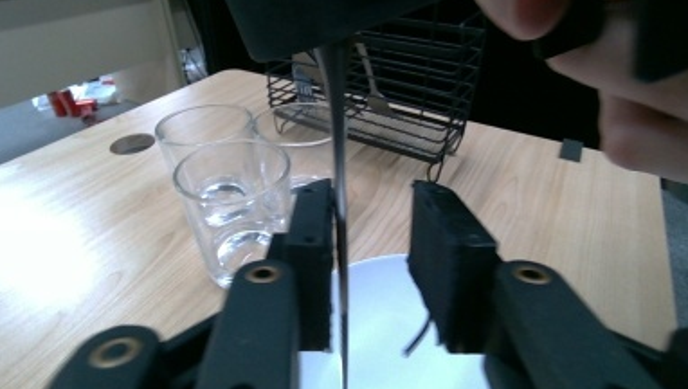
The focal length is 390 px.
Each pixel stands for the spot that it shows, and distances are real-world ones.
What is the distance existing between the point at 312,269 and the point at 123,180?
37.6 centimetres

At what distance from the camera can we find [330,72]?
3.20 inches

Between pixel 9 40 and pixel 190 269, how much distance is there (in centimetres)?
150.8

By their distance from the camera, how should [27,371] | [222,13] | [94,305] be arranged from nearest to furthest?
[27,371], [94,305], [222,13]

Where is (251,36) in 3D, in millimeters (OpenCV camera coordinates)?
(-15, -25, 62)

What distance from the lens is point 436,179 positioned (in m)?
0.38

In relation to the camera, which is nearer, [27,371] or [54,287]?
[27,371]

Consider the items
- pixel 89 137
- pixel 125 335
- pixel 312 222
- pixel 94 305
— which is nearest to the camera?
pixel 125 335

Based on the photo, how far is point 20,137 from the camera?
1815 millimetres

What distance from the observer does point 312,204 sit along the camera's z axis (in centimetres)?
9.4

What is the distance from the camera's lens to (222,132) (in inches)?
13.47

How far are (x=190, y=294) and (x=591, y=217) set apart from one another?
0.33m

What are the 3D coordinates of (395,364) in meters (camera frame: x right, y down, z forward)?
(0.030, 0.099, 0.228)

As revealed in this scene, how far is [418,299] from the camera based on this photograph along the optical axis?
0.26 metres

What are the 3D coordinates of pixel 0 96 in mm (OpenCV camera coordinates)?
(-1169, -335, 1299)

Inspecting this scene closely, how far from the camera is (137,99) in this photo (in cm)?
214.7

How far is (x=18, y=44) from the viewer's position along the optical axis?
1.29 metres

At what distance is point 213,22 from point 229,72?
95.2 centimetres

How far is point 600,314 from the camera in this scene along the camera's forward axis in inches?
10.27

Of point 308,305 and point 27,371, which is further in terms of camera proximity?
point 27,371

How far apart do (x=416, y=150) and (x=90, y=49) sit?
162.3cm

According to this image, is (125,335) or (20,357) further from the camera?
(20,357)

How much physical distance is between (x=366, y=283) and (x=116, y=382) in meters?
0.22
